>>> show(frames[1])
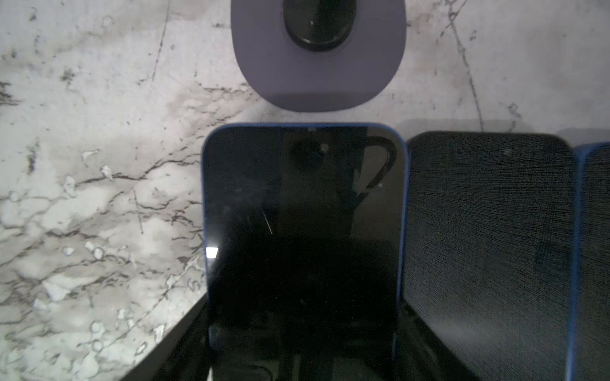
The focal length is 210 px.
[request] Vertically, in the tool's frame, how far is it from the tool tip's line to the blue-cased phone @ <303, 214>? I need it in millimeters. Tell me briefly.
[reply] Estimate: 45 mm up.
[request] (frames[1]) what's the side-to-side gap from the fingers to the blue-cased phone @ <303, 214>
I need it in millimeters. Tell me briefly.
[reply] Roughly 4 mm to the right for the blue-cased phone @ <303, 214>.
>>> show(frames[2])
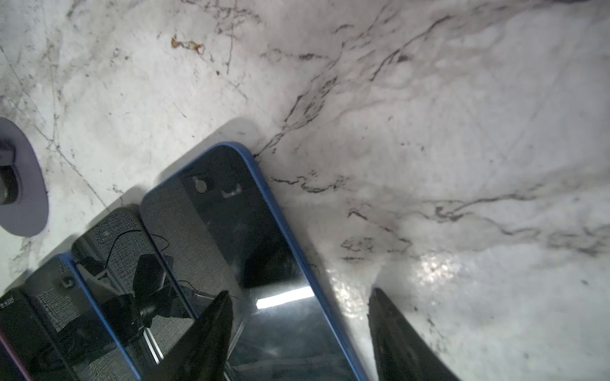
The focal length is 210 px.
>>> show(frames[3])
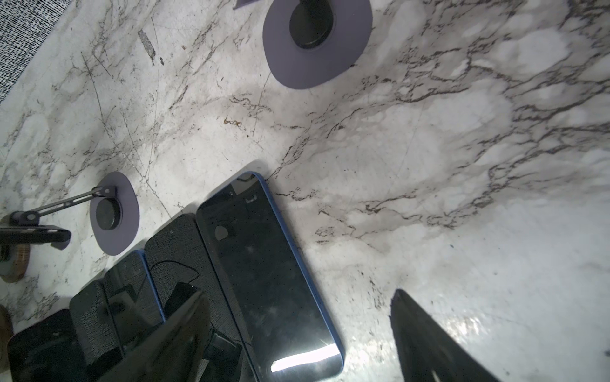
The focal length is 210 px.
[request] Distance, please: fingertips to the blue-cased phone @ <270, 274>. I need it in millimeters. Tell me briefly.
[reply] roughly 66 mm
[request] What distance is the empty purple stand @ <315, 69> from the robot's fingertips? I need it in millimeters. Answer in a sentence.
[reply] I estimate 145 mm.
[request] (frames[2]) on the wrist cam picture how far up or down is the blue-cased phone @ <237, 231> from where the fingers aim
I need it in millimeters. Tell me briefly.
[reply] Estimate: 25 mm up.
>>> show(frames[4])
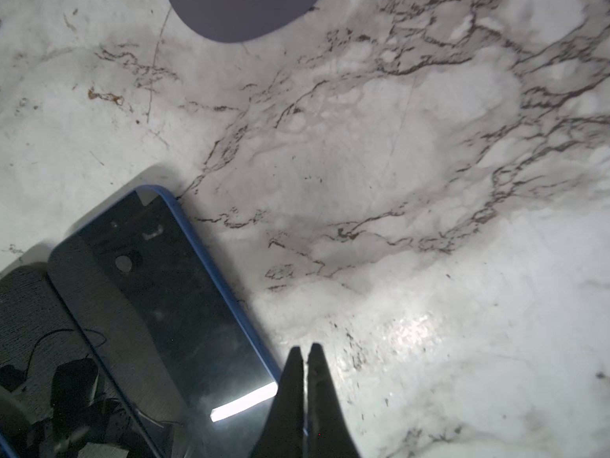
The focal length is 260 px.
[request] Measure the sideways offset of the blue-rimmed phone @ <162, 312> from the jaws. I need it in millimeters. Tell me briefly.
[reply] Looks like 62 mm to the left.
